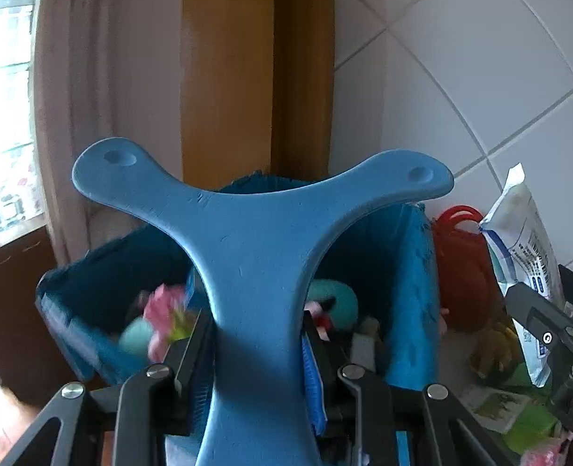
Input: Report the depth value at the blue three-armed boomerang located at (258, 255). In centimeters, please. Round it.
Output: 12 cm
Input: Could you estimate how far the open blue fabric bin located at (413, 283) is from the camera (centimeters)? Round it.
Output: 34 cm
Input: Which is further off, the spot at pixel (277, 368) or the spot at pixel (144, 328)?
Output: the spot at pixel (144, 328)
